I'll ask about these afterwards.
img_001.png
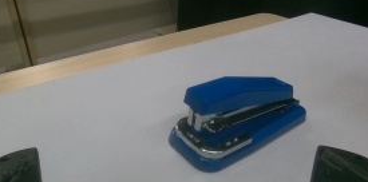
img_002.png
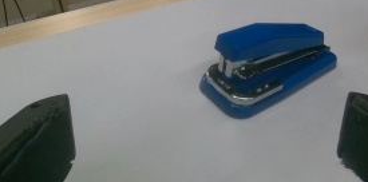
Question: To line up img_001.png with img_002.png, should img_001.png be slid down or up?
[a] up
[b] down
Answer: [a] up

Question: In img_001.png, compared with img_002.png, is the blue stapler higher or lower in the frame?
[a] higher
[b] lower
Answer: [b] lower

